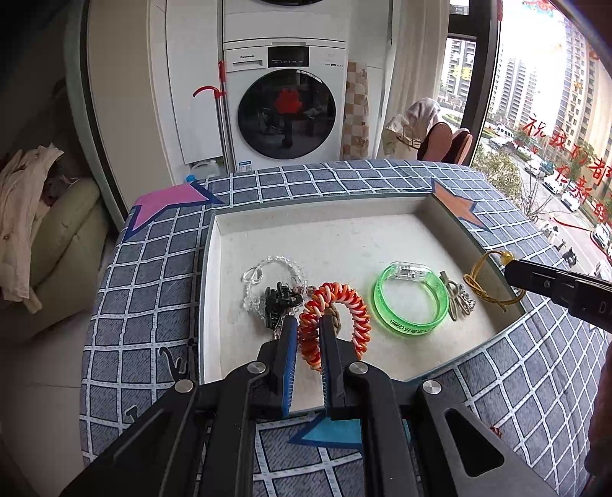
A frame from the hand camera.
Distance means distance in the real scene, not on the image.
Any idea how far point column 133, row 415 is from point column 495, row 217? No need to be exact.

58 cm

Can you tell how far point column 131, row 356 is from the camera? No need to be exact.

Close to 16 cm.

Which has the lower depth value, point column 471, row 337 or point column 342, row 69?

Pretty sure it's point column 471, row 337.

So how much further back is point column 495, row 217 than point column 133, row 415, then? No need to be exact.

Around 21 cm, I think.

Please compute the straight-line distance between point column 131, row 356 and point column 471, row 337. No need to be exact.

Somewhere around 33 cm.

